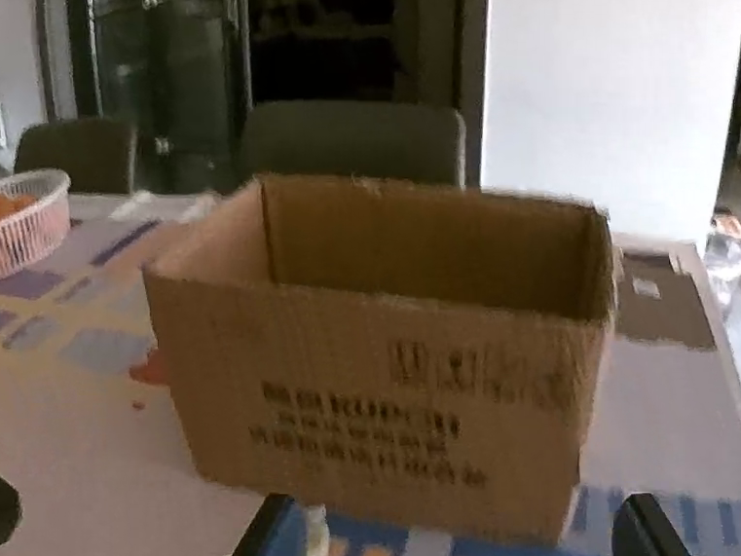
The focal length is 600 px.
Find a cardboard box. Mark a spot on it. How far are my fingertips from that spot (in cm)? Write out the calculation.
Where the fingertips would meet: at (464, 507), depth ≈ 12.9 cm
Cardboard box: at (383, 350), depth ≈ 26.5 cm
Ahead = object depth - fingertip depth = 26.5 - 12.9 = 13.6 cm
Right of the fingertips ≈ -3.5 cm
Down from the fingertips ≈ -3.3 cm
Straight-line distance = √(ahead² + right² + down²) = √(13.6² + (-3.5)² + (-3.3)²) = 14.4 cm
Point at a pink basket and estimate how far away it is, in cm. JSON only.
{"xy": [20, 240], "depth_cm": 59.7}
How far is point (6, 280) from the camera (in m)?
0.59
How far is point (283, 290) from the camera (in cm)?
25.9
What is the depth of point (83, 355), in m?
0.47
